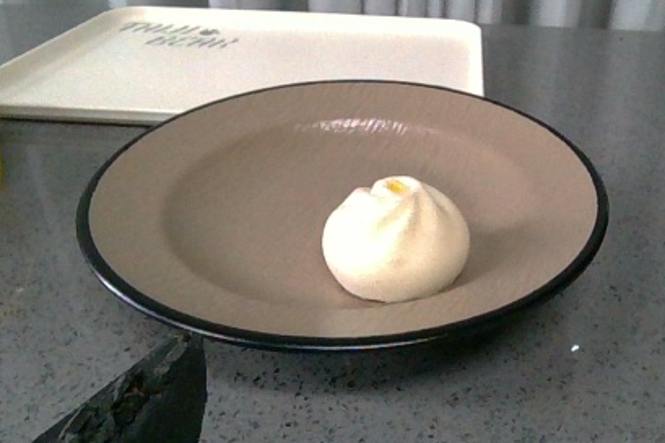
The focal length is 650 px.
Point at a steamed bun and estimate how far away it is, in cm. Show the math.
Position in the image: (395, 240)
Edges: (327, 263), (463, 218)
Size in the image = √((463 − 327)² + (263 − 218)²) = 143 px
Physical size ≈ 5.6 cm
Depth = focal length × physical size / size in the image = 650 × 5.6 / 143 = 25.5 cm
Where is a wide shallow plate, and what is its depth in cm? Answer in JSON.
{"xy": [191, 209], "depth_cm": 30.3}
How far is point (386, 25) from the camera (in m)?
0.652
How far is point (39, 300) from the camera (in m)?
0.289
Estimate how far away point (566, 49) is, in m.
0.642
